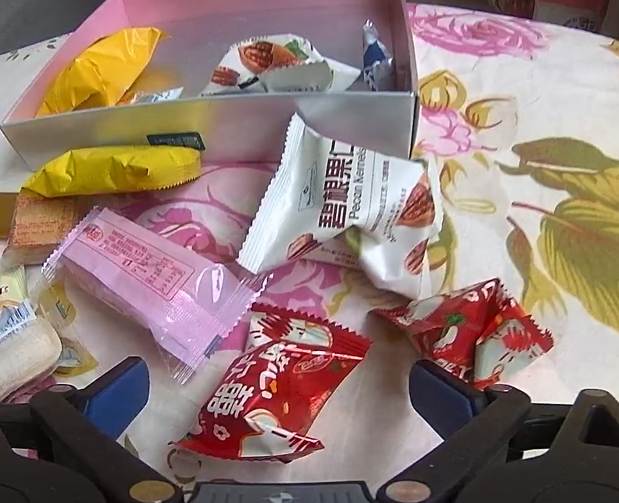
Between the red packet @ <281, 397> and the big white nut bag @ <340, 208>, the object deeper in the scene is the big white nut bag.
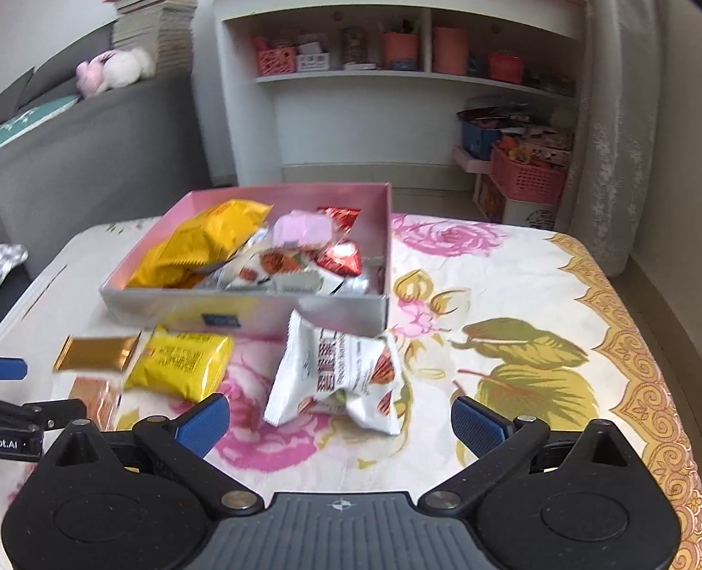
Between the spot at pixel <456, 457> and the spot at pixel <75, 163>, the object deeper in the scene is the spot at pixel <75, 163>.
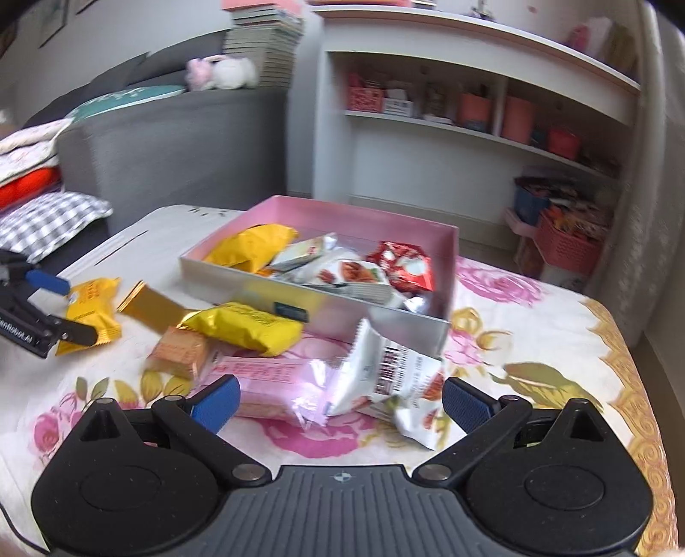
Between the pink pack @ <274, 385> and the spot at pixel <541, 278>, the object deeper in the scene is the spot at pixel <541, 278>.
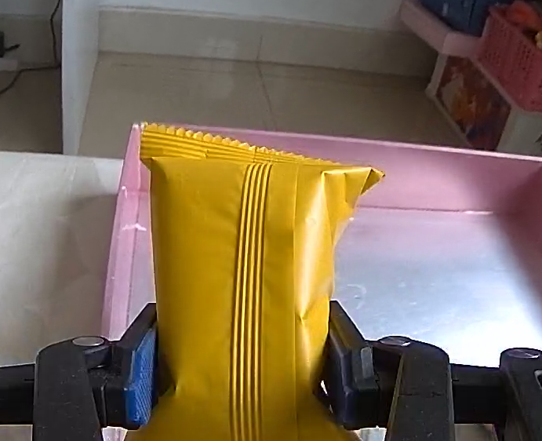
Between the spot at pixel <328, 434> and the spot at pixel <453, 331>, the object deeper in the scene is the spot at pixel <453, 331>.
